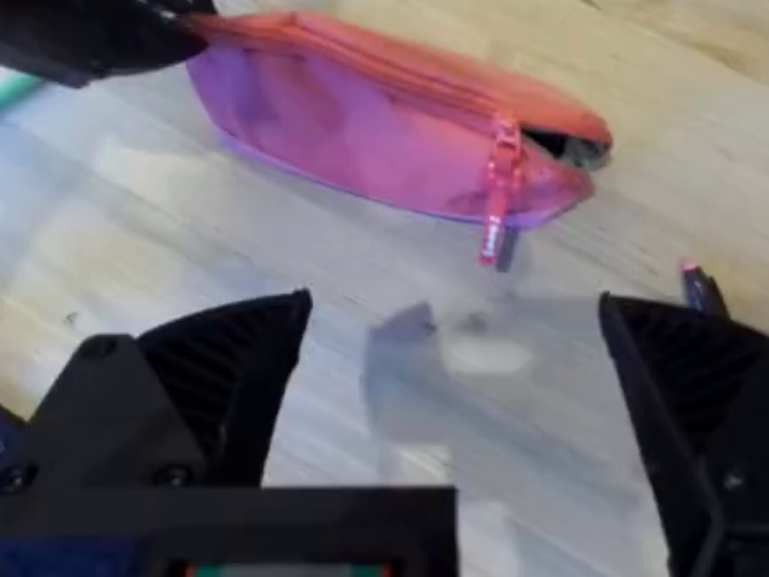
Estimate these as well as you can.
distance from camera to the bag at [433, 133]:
12.1 in.
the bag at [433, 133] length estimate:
7.8 in.
